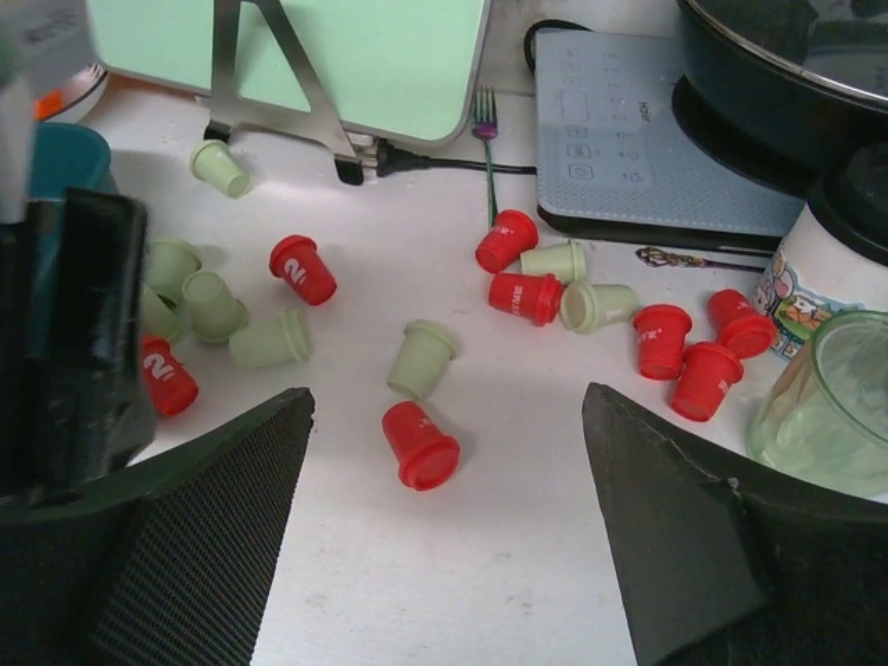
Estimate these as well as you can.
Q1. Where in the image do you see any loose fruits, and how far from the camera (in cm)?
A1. I can't spot any loose fruits.

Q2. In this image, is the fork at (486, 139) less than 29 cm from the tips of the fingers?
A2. no

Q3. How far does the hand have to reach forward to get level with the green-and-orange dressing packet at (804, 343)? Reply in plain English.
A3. I don't see a green-and-orange dressing packet.

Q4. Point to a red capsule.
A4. (419, 444)

